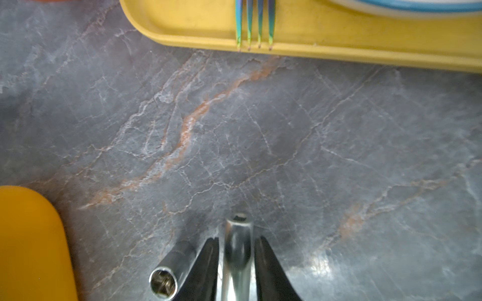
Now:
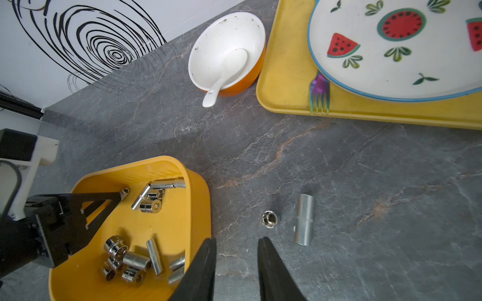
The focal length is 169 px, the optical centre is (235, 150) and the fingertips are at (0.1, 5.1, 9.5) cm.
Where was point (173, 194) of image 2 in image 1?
out of view
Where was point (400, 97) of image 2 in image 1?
[411, 3]
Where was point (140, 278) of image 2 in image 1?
out of view
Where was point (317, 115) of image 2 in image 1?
[250, 50]
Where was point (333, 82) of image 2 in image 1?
out of view
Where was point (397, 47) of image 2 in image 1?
out of view
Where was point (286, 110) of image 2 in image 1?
[188, 39]
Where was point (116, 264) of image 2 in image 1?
out of view
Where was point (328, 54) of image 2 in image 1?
out of view
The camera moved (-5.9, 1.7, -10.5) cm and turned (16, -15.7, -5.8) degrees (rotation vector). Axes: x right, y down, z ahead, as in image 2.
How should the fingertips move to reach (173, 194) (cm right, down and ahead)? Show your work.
Same point in image 1: out of view, so can't triangulate
Depth ≈ 26.6 cm
Right of the camera ≈ -9.8 cm
Down from the camera ≈ 6.6 cm
Offset = (right, down, depth) - fingertips = (-9.8, 6.6, 26.6) - (0.1, 5.1, 9.5) = (-9.9, 1.5, 17.1) cm
Between the fingers? no
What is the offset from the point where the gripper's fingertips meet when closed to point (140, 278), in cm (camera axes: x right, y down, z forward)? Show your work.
Same point in image 1: out of view, so can't triangulate
Depth ≈ 24.1 cm
Right of the camera ≈ -13.7 cm
Down from the camera ≈ 17.1 cm
Offset = (right, down, depth) - fingertips = (-13.7, 17.1, 24.1) - (0.1, 5.1, 9.5) = (-13.8, 12.0, 14.6) cm
Between the fingers? no
